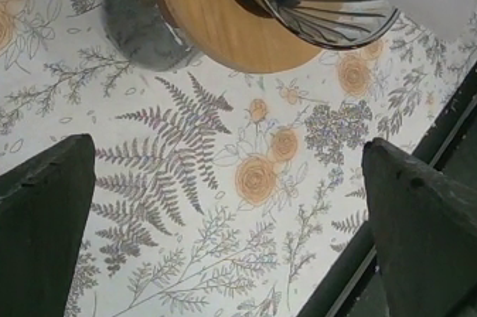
If we only count the gripper's forward direction, how far is the round wooden stand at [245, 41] from the fingertips? Report lengths in inches.
Roughly 4.7 in ahead of the tips.
How far should the hand move laterally to line up with the round wooden stand? Report lengths in inches.
Roughly 0.3 in right for the round wooden stand.
